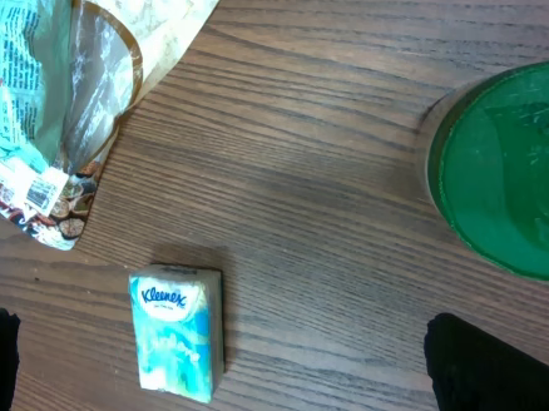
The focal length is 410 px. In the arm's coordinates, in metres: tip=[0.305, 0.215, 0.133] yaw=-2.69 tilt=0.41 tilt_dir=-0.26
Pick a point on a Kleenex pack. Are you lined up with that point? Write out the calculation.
Kleenex pack: at (176, 292)
Going straight down, the gripper lands at: (311, 206)
Error right in the image ~ -0.071 m
Error up in the image ~ -0.050 m
Image right, in the arm's axes = (cos(yaw), sin(yaw)) = (cos(-2.69), sin(-2.69)) = (-0.900, -0.436)
Image up, in the arm's axes = (-sin(yaw), cos(yaw)) = (0.436, -0.900)
Move = error right * image right + error up * image up = -0.071 * (-0.900, -0.436) + (-0.050) * (0.436, -0.900) = (0.042, 0.076) m
Target = tip + move = (0.305, 0.215) + (0.042, 0.076) = (0.347, 0.291) m
Distance to move = sqrt(0.042**2 + 0.076**2) = 0.087 m
Lined up (within 0.02 m)? 0.087 >= 0.02, so no
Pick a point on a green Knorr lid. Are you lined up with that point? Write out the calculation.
Green Knorr lid: at (532, 159)
Going straight down, the gripper lands at: (311, 206)
Error right in the image ~ 0.074 m
Error up in the image ~ 0.038 m
Image right, in the arm's axes = (cos(yaw), sin(yaw)) = (cos(-2.69), sin(-2.69)) = (-0.900, -0.436)
Image up, in the arm's axes = (-sin(yaw), cos(yaw)) = (0.436, -0.900)
Move = error right * image right + error up * image up = 0.074 * (-0.900, -0.436) + 0.038 * (0.436, -0.900) = (-0.050, -0.066) m
Target = tip + move = (0.305, 0.215) + (-0.050, -0.066) = (0.255, 0.149) m
Distance to move = sqrt((-0.050)**2 + (-0.066)**2) = 0.083 m
Lined up (within 0.02 m)? 0.083 >= 0.02, so no
